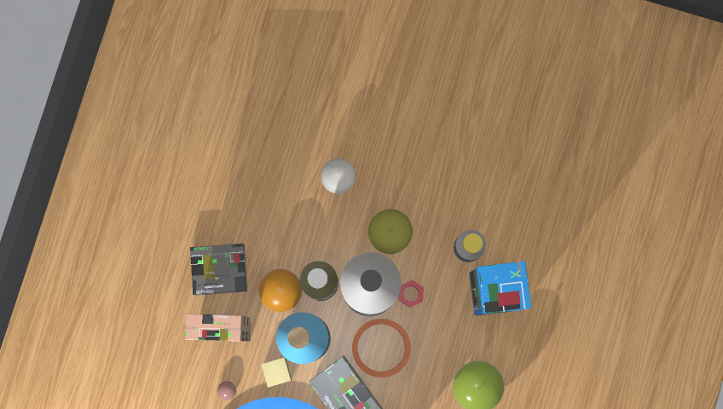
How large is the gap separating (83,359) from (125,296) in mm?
120

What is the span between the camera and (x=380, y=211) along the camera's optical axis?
213.1 cm

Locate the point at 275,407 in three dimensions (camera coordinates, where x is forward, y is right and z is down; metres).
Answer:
(2.125, -0.136, 0.323)

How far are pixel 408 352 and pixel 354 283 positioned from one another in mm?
279

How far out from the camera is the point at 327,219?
2170 millimetres

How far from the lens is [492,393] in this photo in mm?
2072

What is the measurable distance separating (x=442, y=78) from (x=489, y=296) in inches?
16.18

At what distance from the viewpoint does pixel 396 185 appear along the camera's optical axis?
2.18m

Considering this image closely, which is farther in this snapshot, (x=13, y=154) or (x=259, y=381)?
(x=13, y=154)

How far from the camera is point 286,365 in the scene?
2.12 metres

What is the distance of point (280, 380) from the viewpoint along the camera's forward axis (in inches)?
82.91

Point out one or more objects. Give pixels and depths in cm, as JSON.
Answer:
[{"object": "bottle", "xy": [370, 284], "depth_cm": 184.9}]

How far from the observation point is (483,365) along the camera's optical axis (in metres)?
2.09

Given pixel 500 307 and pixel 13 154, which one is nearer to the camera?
pixel 500 307

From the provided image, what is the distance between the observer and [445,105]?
2189mm

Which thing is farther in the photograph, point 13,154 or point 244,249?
point 13,154

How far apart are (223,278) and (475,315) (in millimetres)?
406

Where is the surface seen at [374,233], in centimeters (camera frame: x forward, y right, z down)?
(211.1, 2.1, 4.6)
